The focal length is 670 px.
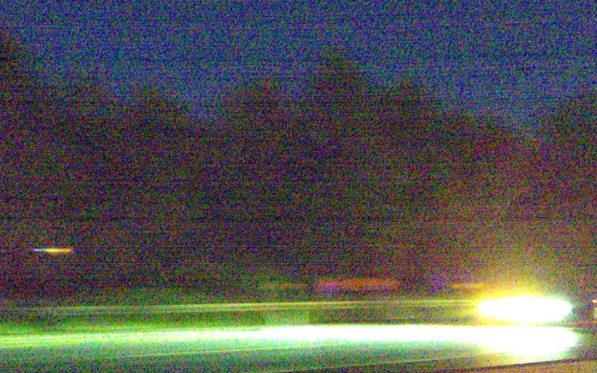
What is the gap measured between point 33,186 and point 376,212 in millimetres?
18931

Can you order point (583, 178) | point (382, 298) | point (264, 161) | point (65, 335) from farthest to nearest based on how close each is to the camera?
point (583, 178) → point (264, 161) → point (382, 298) → point (65, 335)

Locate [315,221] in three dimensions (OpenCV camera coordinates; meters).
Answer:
(0.82, 1.76, 34.63)

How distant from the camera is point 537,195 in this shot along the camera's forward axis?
44.4 metres

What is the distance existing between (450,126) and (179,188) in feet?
71.5

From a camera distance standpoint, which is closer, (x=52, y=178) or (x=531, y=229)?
(x=52, y=178)

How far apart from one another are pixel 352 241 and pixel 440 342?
65.4 ft

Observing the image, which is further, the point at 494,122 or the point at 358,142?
the point at 494,122

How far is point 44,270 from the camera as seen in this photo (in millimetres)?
24064

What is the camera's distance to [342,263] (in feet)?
115

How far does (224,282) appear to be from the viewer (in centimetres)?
2851

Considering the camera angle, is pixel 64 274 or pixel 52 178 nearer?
pixel 64 274

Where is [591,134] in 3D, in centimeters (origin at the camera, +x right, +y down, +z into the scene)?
(2143, -351, 5343)

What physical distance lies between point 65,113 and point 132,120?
4.81 m

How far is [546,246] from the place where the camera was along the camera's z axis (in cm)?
4428

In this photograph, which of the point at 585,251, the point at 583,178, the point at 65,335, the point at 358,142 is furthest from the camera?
the point at 583,178

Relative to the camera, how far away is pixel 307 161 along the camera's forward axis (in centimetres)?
3743

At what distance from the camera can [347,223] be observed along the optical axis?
114 feet

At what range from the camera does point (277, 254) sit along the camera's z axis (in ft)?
108

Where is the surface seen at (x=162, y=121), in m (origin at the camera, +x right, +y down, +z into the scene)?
(-7.11, -3.21, 34.86)

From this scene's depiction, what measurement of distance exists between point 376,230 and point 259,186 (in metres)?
7.38

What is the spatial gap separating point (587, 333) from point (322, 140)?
22964mm

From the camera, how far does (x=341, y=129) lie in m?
41.0
